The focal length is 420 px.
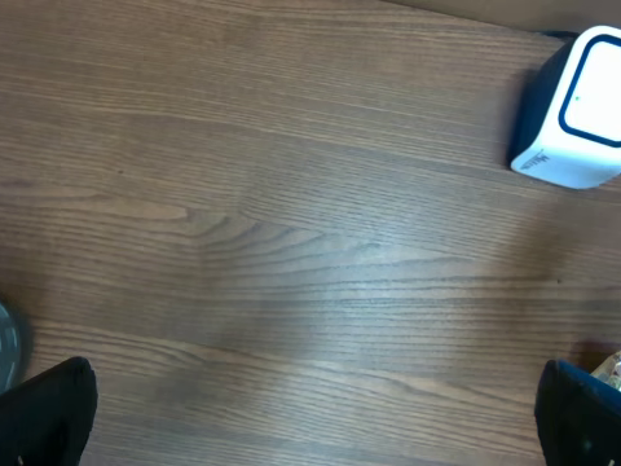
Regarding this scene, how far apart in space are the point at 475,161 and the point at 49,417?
425mm

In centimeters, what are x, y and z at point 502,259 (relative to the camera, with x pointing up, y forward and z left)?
(-2.6, 41.7, -19.1)

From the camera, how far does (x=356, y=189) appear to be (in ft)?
1.362

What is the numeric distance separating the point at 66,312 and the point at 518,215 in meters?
0.444

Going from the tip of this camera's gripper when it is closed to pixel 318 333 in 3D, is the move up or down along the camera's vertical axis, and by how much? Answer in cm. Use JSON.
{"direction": "down", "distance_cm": 6.0}

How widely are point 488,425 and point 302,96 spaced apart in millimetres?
367

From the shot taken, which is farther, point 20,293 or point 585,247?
point 585,247

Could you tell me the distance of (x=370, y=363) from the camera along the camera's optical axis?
0.395m

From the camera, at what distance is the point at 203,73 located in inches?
16.51

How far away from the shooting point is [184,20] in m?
0.425

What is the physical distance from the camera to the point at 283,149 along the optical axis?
41.5 cm

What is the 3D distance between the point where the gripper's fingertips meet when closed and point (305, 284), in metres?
0.305

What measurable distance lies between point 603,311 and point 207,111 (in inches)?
17.42

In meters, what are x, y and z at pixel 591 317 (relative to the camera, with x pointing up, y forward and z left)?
(-0.085, 0.416, -0.281)

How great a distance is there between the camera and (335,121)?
0.423 meters

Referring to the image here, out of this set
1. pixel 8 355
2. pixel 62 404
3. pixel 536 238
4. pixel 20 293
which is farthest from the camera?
pixel 536 238

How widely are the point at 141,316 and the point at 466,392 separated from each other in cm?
31.4

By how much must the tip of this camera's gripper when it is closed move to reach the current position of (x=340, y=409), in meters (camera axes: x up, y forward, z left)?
(-0.130, 0.293, -0.029)

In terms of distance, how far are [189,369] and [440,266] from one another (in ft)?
0.843

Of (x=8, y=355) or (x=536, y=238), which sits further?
(x=536, y=238)

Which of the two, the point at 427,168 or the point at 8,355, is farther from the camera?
the point at 427,168

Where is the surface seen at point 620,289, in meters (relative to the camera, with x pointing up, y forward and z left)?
(-0.057, 0.422, -0.314)

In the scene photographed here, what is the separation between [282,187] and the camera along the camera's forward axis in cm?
41.0

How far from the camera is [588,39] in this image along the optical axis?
35.5 cm

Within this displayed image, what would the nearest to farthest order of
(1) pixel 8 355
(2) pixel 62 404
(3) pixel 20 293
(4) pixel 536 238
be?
(2) pixel 62 404, (1) pixel 8 355, (3) pixel 20 293, (4) pixel 536 238

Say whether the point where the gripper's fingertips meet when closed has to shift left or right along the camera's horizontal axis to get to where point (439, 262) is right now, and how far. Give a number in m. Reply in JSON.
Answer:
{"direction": "right", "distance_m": 0.127}

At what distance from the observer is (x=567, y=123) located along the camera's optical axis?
36.7 centimetres
